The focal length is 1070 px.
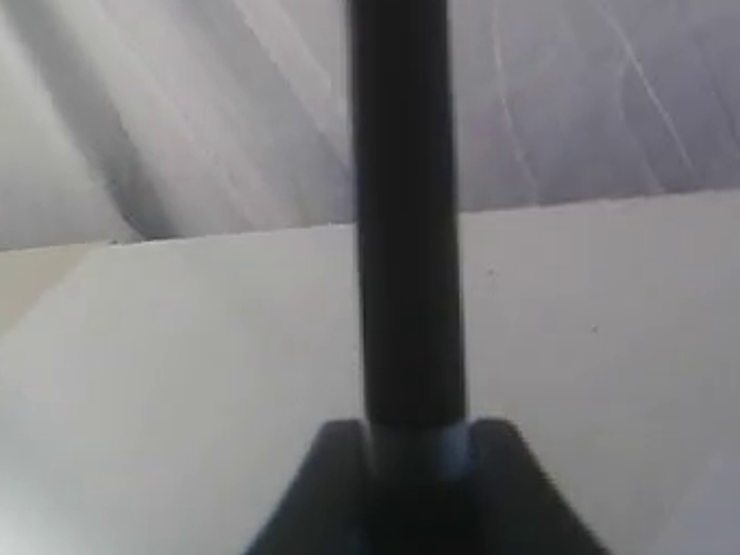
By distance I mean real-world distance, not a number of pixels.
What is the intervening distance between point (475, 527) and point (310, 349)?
31.11 inches

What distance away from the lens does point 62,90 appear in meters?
1.389

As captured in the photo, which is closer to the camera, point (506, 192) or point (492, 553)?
point (492, 553)

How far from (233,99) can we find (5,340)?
1.348 feet

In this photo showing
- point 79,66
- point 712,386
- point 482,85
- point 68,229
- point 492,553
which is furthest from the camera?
point 68,229

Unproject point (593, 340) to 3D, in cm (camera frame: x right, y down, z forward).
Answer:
(14.5, 4.1, 69.8)

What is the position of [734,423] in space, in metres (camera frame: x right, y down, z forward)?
(0.196, 0.078, 0.578)

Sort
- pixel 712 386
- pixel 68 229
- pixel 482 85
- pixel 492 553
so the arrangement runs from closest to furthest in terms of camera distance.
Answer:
pixel 492 553 < pixel 712 386 < pixel 482 85 < pixel 68 229

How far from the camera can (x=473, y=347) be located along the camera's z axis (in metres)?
0.765

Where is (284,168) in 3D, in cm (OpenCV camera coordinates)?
(-9.7, -12.3, 121.1)

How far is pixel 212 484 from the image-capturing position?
0.809 m

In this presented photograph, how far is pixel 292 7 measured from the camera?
100.5cm

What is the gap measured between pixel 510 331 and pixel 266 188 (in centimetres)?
57.2

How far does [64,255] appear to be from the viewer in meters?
1.435

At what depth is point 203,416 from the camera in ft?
2.936

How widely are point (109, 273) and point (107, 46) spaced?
26.7 cm

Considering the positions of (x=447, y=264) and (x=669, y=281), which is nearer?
(x=447, y=264)

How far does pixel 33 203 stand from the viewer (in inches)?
66.86

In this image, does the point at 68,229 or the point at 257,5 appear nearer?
the point at 257,5

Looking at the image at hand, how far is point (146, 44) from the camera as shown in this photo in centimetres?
119.9

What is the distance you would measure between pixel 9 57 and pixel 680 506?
44.80 inches

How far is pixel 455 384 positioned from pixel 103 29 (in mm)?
1211

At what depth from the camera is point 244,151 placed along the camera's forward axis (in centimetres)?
123.5
